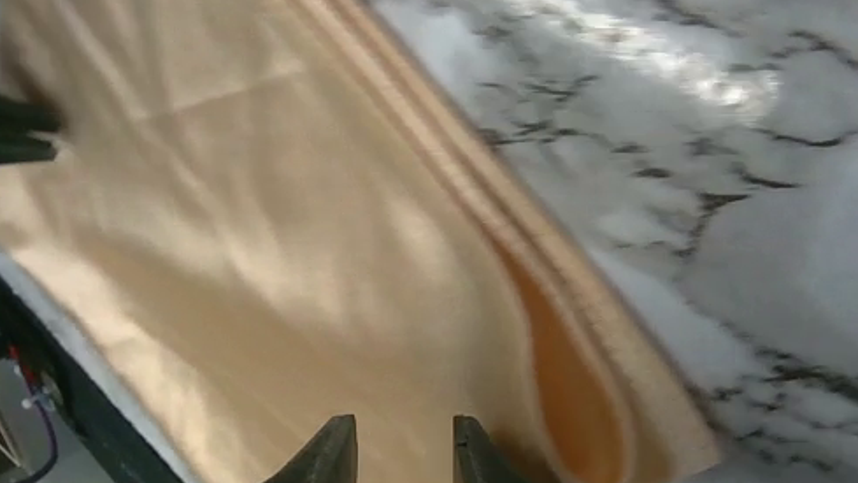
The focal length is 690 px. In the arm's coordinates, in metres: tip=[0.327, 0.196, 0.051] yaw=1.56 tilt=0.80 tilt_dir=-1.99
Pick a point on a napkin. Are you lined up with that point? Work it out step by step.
Napkin: pixel (269, 232)
Spot straight below the gripper: (474, 382)
Offset right in the image ≈ -0.078 m
Offset up in the image ≈ 0.015 m
Image right, in the arm's axes = (cos(yaw), sin(yaw)) = (cos(1.56), sin(1.56)) = (0.011, 1.000)
Image up, in the arm's axes = (-sin(yaw), cos(yaw)) = (-1.000, 0.011)
Move = offset right × image right + offset up × image up = -0.078 × (0.011, 1.000) + 0.015 × (-1.000, 0.011) = (-0.016, -0.078) m
Target = tip + move = (0.327, 0.196) + (-0.016, -0.078) = (0.311, 0.118) m
Length of the move = √((-0.016)² + (-0.078)²) = 0.080 m
Lined up (within 0.02 m)? 0.080 ≥ 0.02, so no
